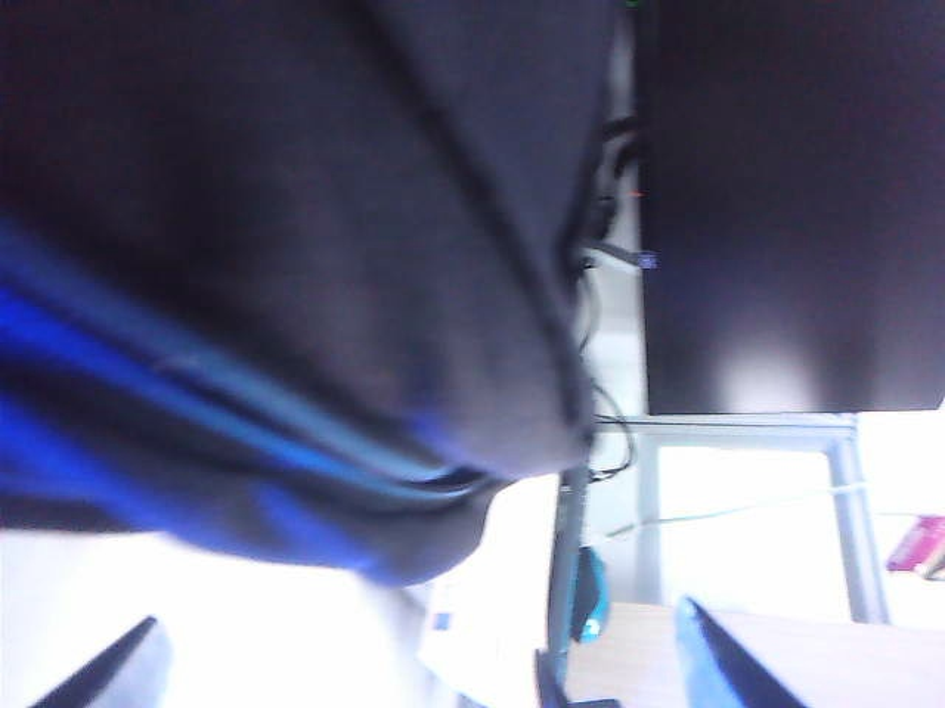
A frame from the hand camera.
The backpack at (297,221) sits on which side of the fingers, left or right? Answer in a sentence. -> Relative to the gripper, the backpack is on the left.
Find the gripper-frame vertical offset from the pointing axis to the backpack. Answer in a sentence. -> The gripper's vertical error to the backpack, expressed in its own frame, is 5 cm up.
